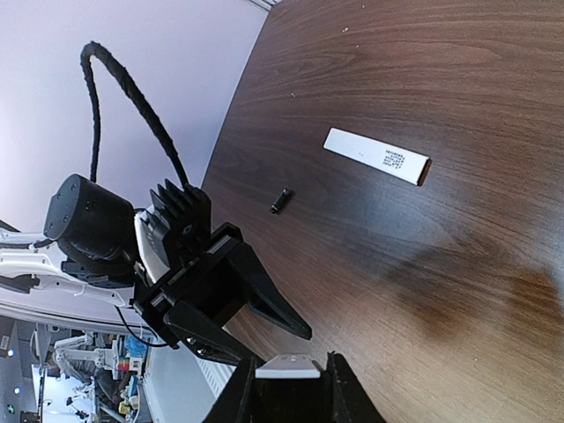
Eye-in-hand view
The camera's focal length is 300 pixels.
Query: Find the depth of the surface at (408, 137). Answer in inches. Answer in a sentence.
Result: The distance from the camera to the surface at (408, 137) is 11.1 in.
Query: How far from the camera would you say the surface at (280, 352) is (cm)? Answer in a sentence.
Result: The surface at (280, 352) appears at a camera distance of 36.1 cm.
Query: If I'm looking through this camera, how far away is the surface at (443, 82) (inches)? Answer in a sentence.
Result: Seen from the camera, the surface at (443, 82) lies at a depth of 10.0 in.
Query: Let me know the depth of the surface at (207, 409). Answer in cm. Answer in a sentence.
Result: The distance between the lens and the surface at (207, 409) is 47.4 cm.
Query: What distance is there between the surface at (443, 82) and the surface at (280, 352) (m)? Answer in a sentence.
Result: Measured in 3D, the distance from the surface at (443, 82) to the surface at (280, 352) is 0.372 m.
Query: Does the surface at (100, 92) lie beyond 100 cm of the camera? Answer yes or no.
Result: no
